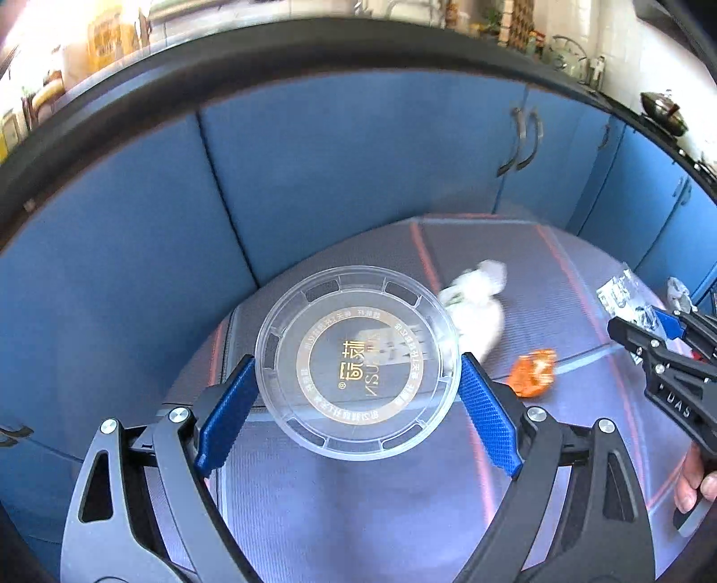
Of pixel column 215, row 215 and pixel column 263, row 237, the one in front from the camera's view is pixel column 215, row 215.
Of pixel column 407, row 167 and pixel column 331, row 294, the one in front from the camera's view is pixel column 331, row 294.
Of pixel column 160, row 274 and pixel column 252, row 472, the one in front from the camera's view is pixel column 252, row 472.
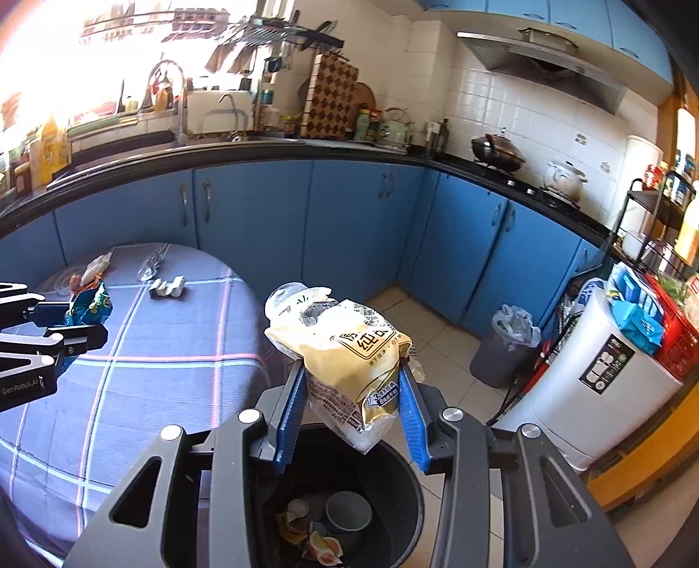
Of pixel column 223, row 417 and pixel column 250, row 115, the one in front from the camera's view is pixel column 223, row 417.
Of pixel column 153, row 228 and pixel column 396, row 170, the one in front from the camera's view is pixel column 153, row 228.
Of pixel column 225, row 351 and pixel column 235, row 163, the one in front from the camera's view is pixel column 225, row 351.
